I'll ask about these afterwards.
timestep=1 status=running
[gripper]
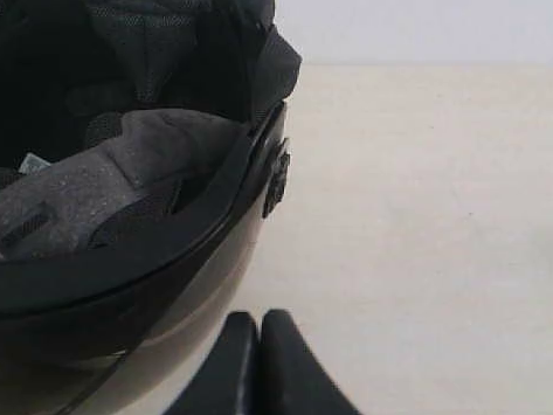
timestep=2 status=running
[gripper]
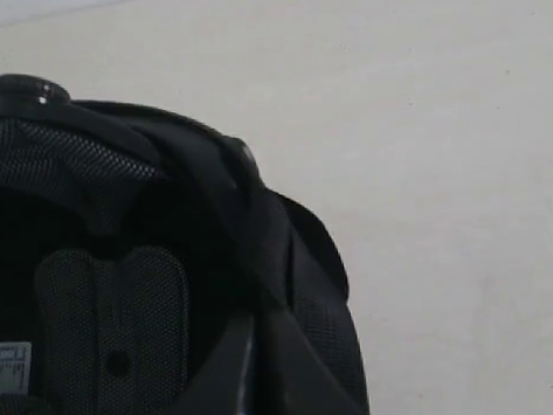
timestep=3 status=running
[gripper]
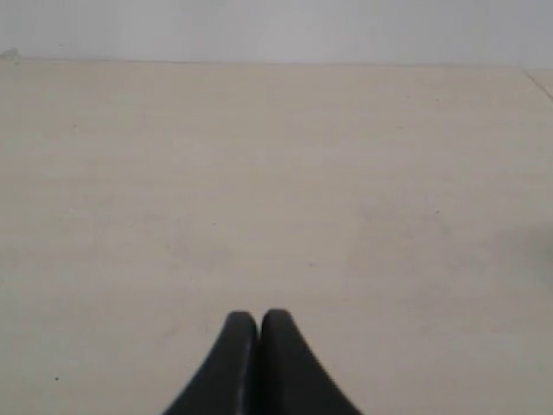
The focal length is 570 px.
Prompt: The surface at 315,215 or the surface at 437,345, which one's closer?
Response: the surface at 437,345

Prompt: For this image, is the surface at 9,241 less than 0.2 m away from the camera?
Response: no

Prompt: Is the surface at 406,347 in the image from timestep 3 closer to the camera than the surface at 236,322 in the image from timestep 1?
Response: no

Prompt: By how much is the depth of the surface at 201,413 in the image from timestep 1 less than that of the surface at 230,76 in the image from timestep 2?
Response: 0.343 m

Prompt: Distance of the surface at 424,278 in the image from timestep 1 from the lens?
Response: approx. 0.378 m

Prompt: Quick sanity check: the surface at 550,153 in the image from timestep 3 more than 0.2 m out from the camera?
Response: yes

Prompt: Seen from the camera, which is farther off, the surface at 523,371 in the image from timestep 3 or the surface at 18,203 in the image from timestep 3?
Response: the surface at 18,203 in the image from timestep 3

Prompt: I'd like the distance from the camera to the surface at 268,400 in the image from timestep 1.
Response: approx. 0.091 m

